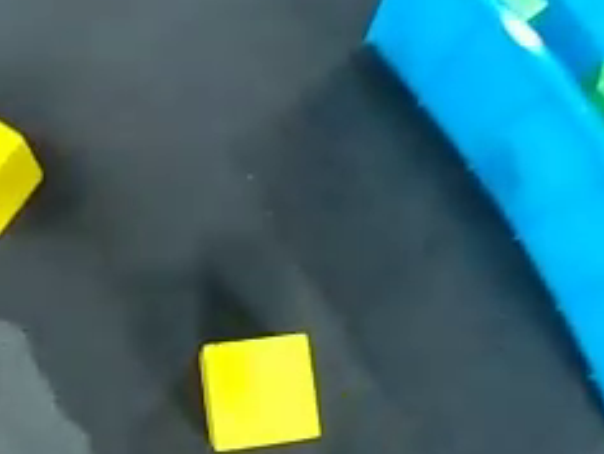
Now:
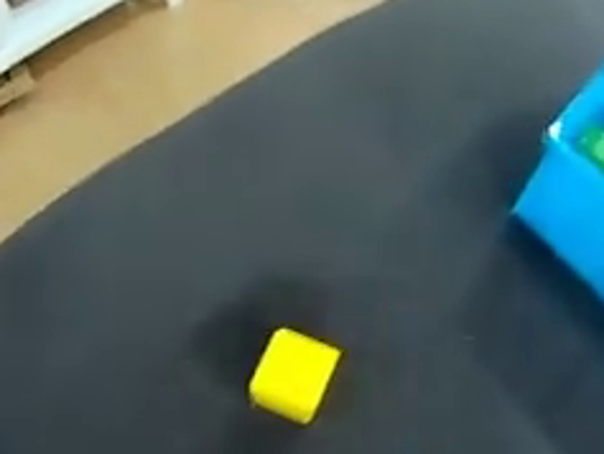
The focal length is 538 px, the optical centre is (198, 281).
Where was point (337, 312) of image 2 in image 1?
[76, 107]
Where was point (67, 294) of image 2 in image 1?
out of view
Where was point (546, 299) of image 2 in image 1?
[388, 152]
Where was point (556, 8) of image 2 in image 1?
out of view
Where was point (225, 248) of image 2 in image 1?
out of view
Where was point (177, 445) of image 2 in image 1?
out of view
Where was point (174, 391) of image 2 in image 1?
out of view
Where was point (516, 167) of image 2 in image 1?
out of view
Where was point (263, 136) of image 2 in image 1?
out of view
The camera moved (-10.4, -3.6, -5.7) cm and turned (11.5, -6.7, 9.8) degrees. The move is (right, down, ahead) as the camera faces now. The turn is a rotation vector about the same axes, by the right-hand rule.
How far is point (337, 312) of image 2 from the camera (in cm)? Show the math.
In image 1: (76, 107)
Lens distortion: too large to triangulate
Depth by eye ≈ 27.2 cm
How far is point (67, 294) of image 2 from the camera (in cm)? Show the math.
In image 1: out of view, so can't triangulate
Depth by eye ≈ 29.4 cm
